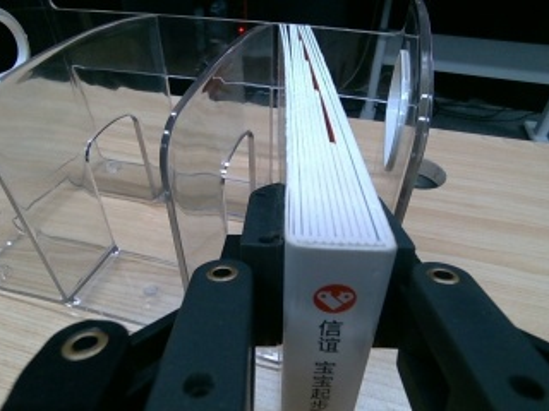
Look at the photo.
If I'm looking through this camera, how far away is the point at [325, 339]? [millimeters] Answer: It's 78 mm away.
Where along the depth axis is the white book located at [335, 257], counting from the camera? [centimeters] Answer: I'd say 6.7 cm.
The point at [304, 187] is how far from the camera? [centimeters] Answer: It's roughly 7.9 cm from the lens.
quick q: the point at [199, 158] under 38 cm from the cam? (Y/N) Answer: Y
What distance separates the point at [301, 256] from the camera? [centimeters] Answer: Depth: 6.7 cm.
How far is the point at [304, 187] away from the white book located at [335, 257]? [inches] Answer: It's about 0.7 in.
